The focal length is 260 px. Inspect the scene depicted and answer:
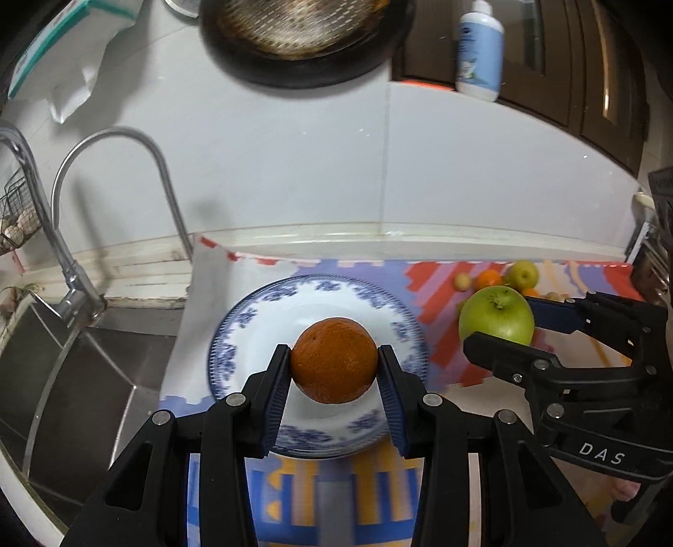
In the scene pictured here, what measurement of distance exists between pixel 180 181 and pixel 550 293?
1.779ft

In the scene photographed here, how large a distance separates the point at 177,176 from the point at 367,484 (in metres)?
0.395

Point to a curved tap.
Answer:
[117,132]

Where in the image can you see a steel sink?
(84,378)

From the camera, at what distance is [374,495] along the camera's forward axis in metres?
0.149

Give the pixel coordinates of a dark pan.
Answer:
[303,37]

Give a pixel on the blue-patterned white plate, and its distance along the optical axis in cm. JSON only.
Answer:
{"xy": [272, 311], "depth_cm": 29.0}

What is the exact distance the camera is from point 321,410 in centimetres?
20.5

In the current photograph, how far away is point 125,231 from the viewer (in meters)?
0.321

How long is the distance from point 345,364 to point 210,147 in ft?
0.968

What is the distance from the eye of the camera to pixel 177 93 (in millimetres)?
200

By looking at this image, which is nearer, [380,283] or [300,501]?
[300,501]

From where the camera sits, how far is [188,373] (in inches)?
9.06

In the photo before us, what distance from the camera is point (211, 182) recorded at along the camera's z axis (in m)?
0.286

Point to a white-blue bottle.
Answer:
[482, 50]

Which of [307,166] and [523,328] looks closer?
[523,328]

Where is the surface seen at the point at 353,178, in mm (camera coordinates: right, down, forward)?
(24, -129, 292)

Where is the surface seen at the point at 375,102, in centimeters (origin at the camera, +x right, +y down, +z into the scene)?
(4.6, -20.1, 22.8)

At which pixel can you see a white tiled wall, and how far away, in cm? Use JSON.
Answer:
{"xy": [337, 168], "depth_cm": 28.3}

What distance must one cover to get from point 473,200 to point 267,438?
358mm

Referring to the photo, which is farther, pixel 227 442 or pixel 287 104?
pixel 287 104

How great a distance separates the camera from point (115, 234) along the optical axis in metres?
0.322

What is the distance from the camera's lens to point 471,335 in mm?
122
